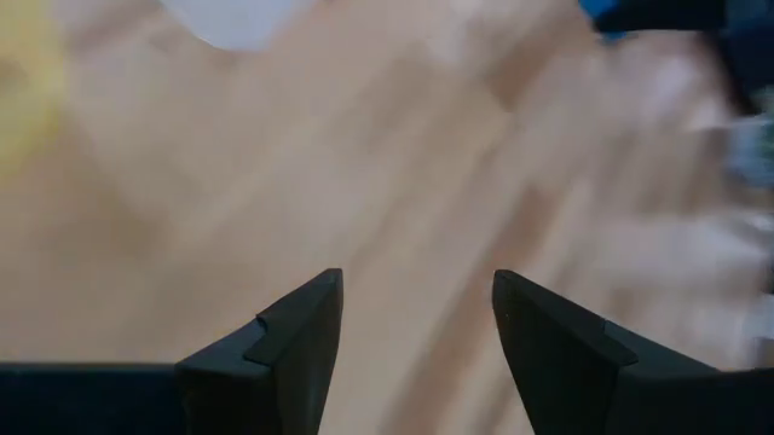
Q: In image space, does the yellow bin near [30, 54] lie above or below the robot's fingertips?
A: Above
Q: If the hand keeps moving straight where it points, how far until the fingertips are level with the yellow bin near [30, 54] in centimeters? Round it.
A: ~7 cm
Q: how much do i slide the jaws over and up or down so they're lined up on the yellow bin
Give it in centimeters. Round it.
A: Left 15 cm and up 6 cm
